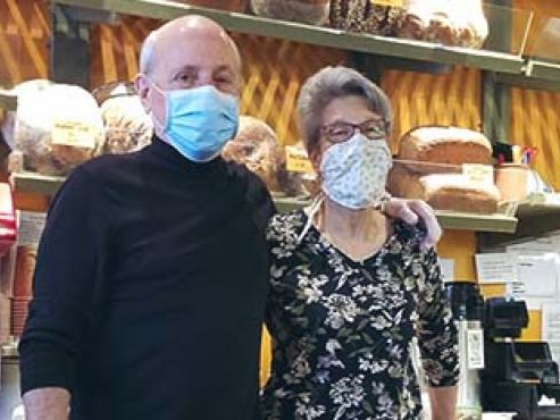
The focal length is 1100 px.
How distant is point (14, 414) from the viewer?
2.56m

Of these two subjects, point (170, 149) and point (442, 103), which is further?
point (442, 103)

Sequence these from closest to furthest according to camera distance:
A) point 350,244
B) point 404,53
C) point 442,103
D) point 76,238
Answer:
point 76,238, point 350,244, point 404,53, point 442,103

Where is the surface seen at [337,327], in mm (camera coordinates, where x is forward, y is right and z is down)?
(2106, 111, 225)

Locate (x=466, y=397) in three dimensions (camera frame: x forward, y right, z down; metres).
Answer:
(3.25, 0.55, 0.55)

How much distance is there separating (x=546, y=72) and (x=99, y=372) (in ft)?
6.70

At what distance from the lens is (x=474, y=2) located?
330 centimetres

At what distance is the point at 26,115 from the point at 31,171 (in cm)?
13

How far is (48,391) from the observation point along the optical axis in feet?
5.92

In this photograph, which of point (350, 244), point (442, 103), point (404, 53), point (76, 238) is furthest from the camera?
point (442, 103)

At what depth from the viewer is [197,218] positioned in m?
2.00

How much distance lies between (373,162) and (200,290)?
474 mm

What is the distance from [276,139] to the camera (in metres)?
2.95

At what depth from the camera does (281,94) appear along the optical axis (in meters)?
3.36

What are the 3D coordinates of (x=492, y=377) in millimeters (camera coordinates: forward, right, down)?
(3317, 639, 504)

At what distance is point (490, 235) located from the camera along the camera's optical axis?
3633 mm

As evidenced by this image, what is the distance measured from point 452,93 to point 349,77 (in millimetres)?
1505

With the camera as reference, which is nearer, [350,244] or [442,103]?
[350,244]

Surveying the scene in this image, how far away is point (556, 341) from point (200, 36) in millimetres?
2215

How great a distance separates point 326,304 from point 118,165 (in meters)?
0.48

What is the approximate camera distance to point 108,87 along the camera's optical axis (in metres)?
2.85

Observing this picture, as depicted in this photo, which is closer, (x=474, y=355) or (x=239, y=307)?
(x=239, y=307)

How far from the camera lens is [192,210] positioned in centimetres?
200
